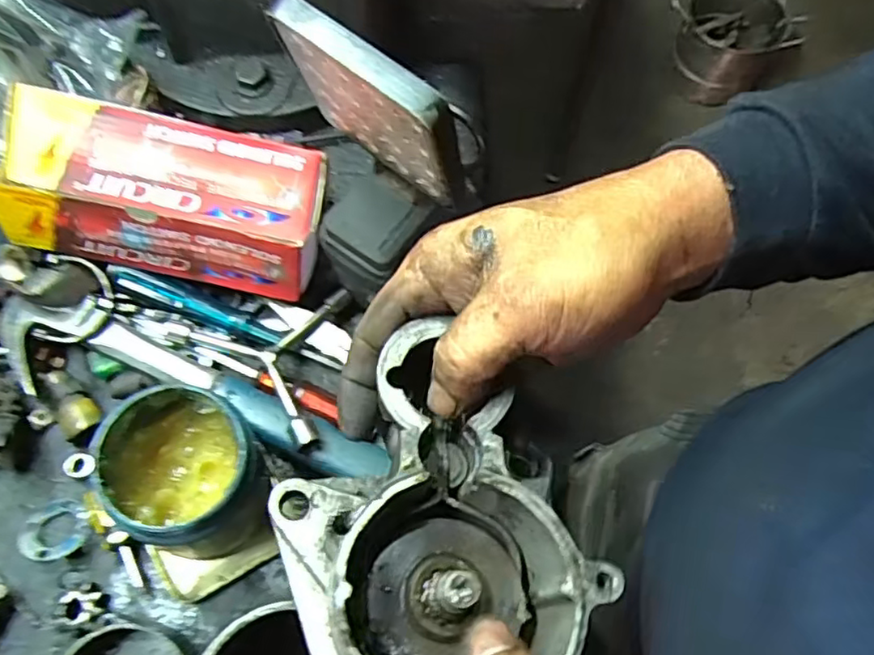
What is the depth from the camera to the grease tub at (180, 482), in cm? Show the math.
Opposite edges: (92, 475), (268, 475)
Physical size across the line of sight: about 11.1 cm
Apparent size = 268 - 92 = 176 px
Focal length: about 650 px
Distance from the camera = focal length * physical size / apparent size = 650 * 11.1 / 176 = 41.0 cm
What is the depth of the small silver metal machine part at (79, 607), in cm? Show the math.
Opposite edges: (57, 604), (109, 604)
Physical size across the line of sight: about 3.4 cm
Apparent size = 109 - 57 = 52 px
Distance from the camera = focal length * physical size / apparent size = 650 * 3.4 / 52 = 42.5 cm
